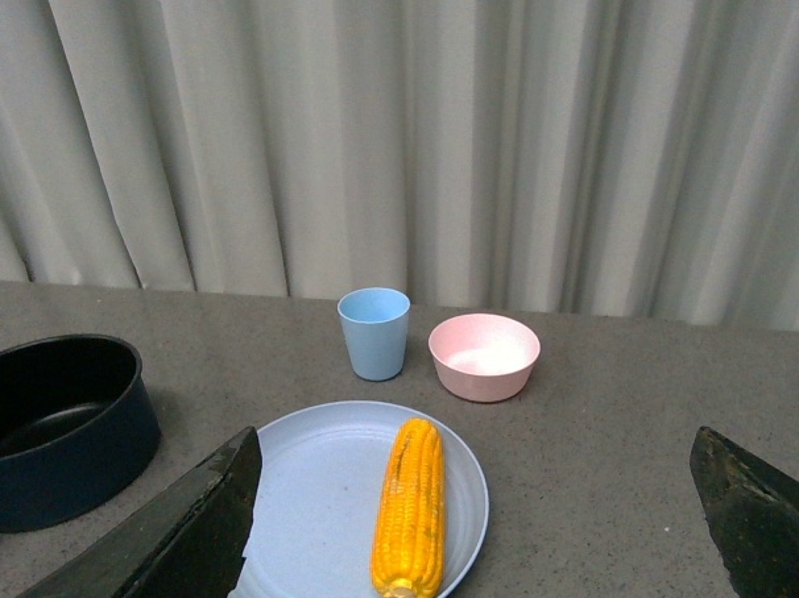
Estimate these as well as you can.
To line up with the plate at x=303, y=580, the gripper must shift left.
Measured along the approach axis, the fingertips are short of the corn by 14.7 cm.
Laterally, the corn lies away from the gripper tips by 1.7 cm left.
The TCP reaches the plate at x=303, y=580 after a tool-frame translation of 9.2 cm left, 27.2 cm down and 15.1 cm forward.
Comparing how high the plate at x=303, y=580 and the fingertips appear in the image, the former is lower.
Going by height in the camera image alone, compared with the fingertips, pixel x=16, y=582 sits lower.
